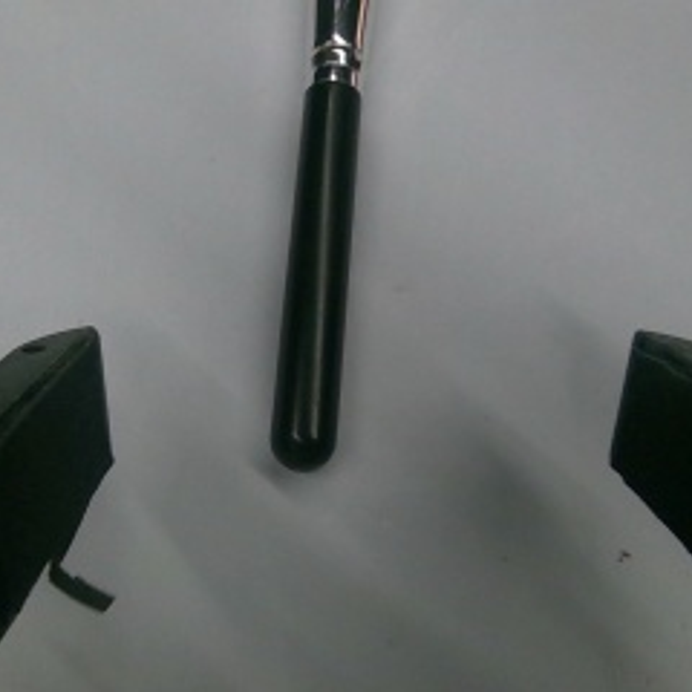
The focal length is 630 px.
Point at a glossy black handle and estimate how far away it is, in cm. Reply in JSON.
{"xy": [318, 266], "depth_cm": 11.4}
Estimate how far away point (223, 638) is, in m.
0.107
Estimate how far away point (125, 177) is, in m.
0.128
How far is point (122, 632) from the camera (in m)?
0.106
